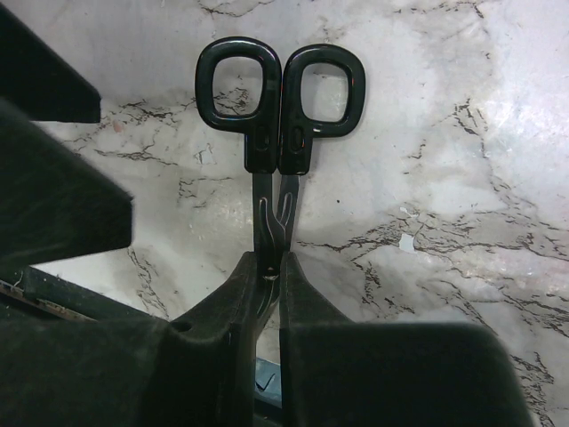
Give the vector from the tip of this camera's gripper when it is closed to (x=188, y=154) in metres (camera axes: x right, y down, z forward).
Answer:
(-0.039, -0.048, 0.011)

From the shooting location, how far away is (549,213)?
12.2 centimetres

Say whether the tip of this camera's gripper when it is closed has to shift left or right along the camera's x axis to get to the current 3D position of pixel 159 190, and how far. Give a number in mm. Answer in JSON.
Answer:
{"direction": "left", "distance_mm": 55}

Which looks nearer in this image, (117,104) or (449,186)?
(449,186)

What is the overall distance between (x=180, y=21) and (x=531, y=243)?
167mm

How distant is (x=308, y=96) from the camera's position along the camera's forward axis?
140 mm

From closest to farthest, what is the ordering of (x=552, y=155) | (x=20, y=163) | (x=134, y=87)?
(x=20, y=163) < (x=552, y=155) < (x=134, y=87)

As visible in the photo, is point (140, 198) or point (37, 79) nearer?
point (37, 79)

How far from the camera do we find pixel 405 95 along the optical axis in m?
0.130

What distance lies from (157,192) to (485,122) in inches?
5.59

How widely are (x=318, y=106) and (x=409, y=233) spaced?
0.203 feet

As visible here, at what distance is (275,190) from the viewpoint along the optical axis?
0.483ft

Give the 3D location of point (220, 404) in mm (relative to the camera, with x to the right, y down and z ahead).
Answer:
(-12, 35, 64)

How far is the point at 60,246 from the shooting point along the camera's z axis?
6.6 centimetres

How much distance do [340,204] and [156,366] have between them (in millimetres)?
112

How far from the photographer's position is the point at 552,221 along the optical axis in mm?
122

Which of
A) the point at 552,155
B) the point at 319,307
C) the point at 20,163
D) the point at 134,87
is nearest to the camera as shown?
the point at 20,163

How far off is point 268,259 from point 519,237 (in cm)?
9.5

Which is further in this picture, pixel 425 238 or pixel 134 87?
pixel 134 87

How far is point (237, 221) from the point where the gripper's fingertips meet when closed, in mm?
25

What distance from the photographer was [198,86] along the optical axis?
0.411 ft

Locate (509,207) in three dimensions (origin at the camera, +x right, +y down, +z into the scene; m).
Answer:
(0.081, -0.003, 0.125)

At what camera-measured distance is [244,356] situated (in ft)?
0.298

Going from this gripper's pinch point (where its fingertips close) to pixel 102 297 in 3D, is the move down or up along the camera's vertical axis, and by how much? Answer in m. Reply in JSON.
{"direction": "down", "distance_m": 0.026}

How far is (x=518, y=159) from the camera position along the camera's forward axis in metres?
0.122

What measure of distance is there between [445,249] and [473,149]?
3.8 cm

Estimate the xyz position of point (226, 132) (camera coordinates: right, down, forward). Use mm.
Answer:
(-27, -36, 153)
